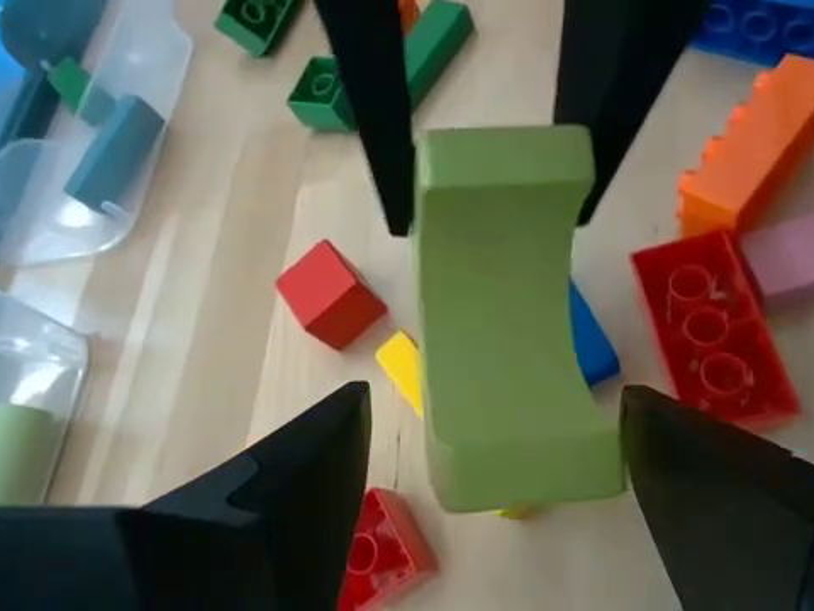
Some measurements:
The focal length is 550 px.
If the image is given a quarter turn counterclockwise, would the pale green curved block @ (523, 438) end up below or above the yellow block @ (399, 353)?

Above

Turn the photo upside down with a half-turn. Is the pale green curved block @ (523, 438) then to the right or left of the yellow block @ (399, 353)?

Left

